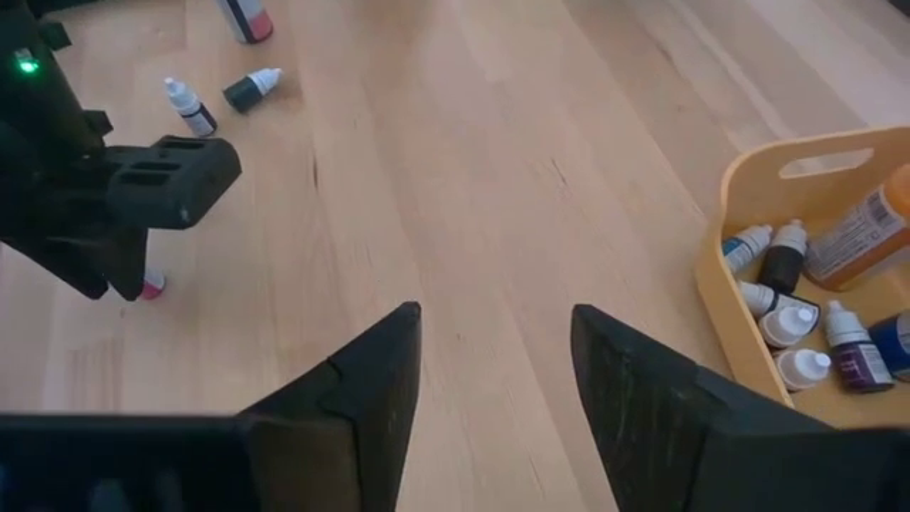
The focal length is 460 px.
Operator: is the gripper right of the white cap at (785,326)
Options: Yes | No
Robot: No
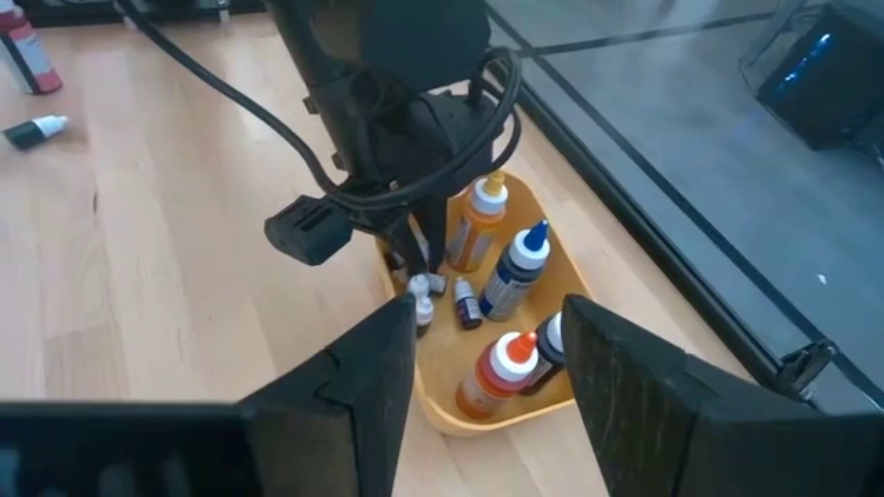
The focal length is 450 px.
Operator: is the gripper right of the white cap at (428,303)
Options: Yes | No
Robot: Yes
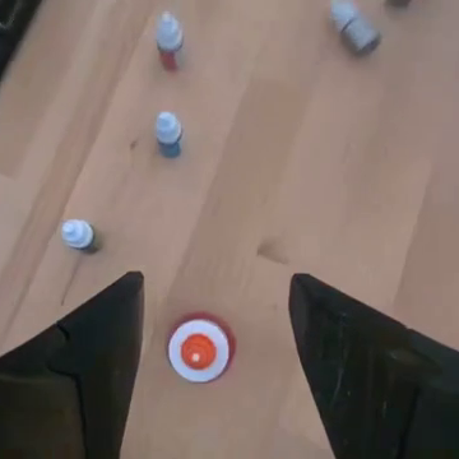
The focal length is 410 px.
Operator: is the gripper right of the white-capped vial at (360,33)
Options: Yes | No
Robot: No
